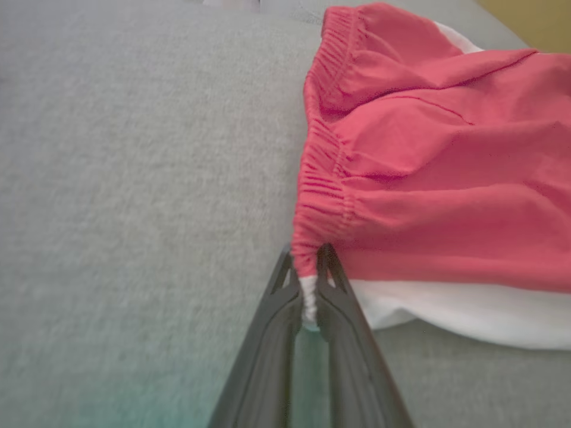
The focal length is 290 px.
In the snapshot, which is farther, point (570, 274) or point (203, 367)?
point (570, 274)

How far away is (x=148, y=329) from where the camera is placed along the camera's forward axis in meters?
0.096

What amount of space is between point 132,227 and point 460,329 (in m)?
0.134

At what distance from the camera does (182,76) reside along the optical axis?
0.590 feet

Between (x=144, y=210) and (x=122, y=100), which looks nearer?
(x=144, y=210)

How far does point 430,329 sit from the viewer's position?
0.110 m

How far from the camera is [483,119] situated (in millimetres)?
167

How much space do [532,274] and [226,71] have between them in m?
0.201

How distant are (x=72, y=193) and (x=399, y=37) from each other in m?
0.196

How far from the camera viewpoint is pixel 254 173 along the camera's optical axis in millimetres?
139

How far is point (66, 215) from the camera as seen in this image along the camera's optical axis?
4.51 inches

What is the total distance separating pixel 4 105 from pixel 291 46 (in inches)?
7.22

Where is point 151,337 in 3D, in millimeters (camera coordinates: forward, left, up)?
(95, 43, -40)

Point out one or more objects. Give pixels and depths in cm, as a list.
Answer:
- garment [461, 196]: 12.1 cm

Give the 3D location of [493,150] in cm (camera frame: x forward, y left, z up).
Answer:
(14.4, -10.9, 3.4)

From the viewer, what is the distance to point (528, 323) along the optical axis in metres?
0.112

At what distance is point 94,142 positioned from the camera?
0.450ft

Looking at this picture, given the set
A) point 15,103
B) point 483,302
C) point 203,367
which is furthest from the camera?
point 15,103
